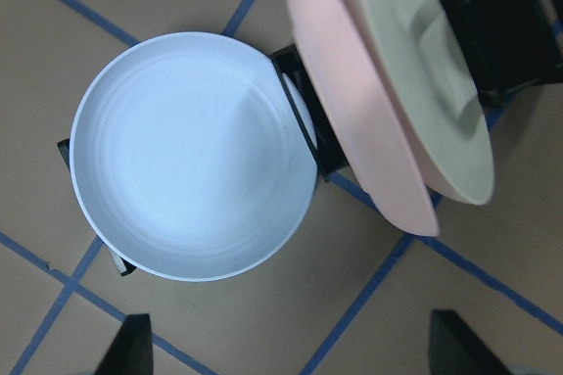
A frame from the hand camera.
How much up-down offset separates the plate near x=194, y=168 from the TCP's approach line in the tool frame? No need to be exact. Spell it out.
Twenty millimetres up
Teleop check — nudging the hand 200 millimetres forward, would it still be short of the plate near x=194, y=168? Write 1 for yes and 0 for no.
1
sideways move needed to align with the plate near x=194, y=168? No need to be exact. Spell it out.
Sixty-six millimetres to the left
